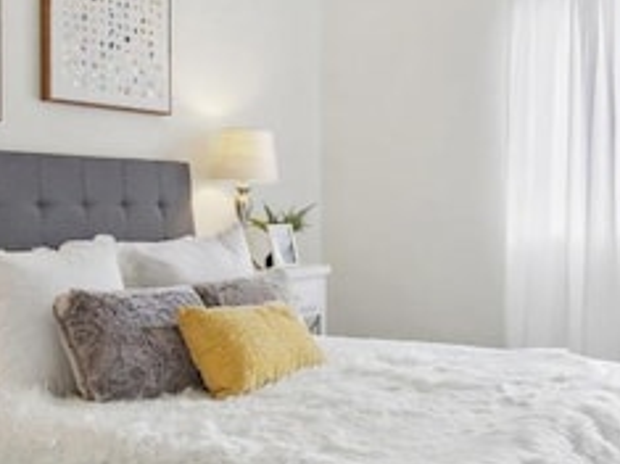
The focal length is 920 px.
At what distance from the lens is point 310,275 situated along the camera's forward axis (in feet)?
13.6

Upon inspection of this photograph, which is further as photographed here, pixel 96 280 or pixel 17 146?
pixel 17 146

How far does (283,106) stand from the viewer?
4802 mm

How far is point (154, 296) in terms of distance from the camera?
2.66 m

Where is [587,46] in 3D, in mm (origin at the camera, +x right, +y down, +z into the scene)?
(1280, -857, 4151)

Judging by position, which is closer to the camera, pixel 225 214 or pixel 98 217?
pixel 98 217

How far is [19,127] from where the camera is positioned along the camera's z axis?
11.5 ft

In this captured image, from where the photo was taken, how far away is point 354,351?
301 cm

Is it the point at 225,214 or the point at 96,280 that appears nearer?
the point at 96,280

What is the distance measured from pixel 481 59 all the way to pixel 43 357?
9.32 feet

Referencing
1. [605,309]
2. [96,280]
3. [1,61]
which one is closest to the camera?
[96,280]

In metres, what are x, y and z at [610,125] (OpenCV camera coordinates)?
(1.37, -0.49, 4.09)

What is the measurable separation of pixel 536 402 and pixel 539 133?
2.30 m

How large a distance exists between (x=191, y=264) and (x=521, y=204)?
1877mm

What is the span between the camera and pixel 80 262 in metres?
2.83

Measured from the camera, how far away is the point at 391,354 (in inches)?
116

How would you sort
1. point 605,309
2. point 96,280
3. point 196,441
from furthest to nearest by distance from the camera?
point 605,309 → point 96,280 → point 196,441

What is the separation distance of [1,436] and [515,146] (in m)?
2.89

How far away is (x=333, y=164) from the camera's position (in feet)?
16.5

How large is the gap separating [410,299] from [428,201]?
521mm

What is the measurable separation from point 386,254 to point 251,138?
1145mm

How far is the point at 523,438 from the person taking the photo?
6.35 ft

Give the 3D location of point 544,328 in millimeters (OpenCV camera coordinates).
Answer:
(1111, 453, 4256)
